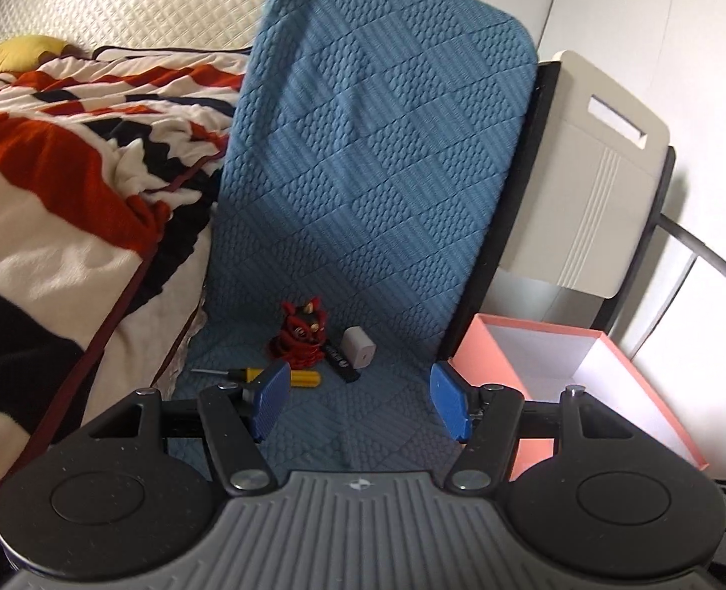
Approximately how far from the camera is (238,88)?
33.82 inches

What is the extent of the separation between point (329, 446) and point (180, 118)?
0.521 meters

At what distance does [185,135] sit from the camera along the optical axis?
0.517m

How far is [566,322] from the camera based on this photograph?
3.037ft

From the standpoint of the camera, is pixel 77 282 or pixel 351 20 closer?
pixel 77 282

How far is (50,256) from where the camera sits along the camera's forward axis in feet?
0.730

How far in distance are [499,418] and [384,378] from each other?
0.444 m

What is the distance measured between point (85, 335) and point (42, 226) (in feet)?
0.379

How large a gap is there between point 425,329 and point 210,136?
0.493m

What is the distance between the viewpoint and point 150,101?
0.631m

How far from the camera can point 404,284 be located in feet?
1.710

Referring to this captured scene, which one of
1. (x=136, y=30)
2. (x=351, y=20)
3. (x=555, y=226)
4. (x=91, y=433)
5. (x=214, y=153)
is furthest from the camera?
(x=136, y=30)

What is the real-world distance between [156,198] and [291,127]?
177mm

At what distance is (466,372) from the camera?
505 mm

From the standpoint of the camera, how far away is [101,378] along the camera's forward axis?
22.6 cm

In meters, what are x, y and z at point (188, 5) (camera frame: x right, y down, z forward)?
(-0.640, -1.048, 0.953)

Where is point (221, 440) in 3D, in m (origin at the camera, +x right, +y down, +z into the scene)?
(-0.031, 0.032, 0.074)

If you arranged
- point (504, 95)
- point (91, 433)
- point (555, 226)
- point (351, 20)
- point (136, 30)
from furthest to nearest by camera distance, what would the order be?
point (136, 30) → point (555, 226) → point (504, 95) → point (351, 20) → point (91, 433)

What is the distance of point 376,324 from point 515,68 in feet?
1.337

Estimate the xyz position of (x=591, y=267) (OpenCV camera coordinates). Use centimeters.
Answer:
(37.8, -4.2, 54.1)

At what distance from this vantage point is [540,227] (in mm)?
492

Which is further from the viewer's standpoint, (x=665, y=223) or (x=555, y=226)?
(x=665, y=223)

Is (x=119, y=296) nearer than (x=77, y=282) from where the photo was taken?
No
